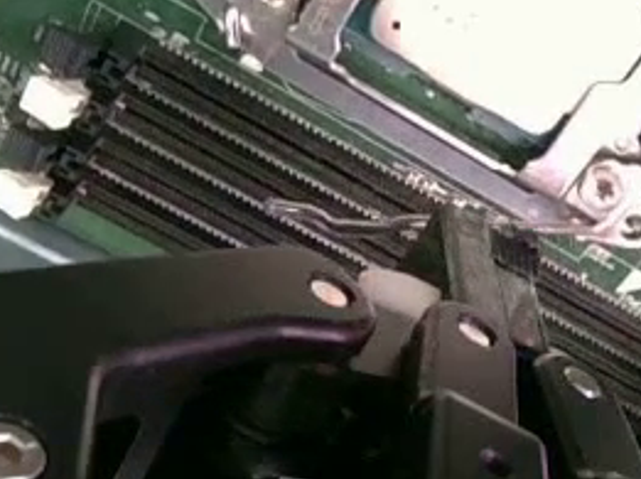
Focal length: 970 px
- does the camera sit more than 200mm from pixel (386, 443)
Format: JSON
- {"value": false}
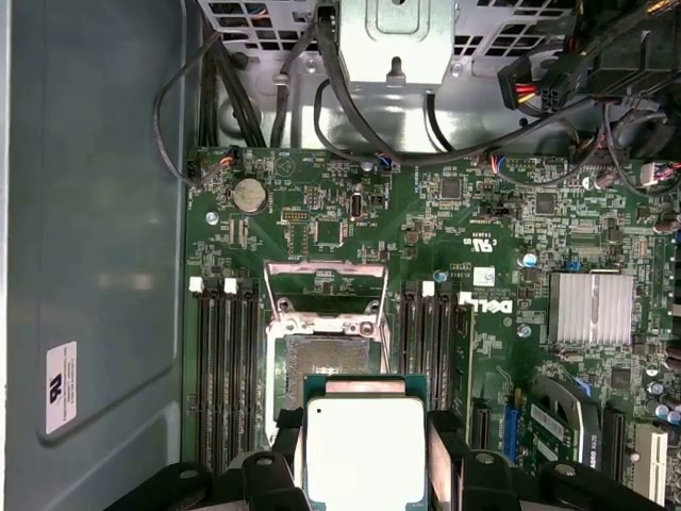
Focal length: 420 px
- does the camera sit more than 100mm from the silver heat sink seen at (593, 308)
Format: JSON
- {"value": true}
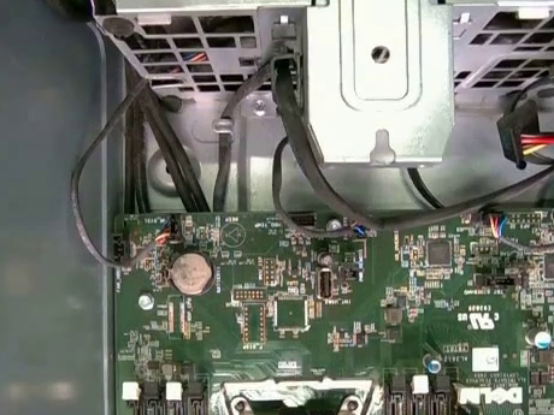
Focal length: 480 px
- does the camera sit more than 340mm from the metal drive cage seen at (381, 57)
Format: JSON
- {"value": false}
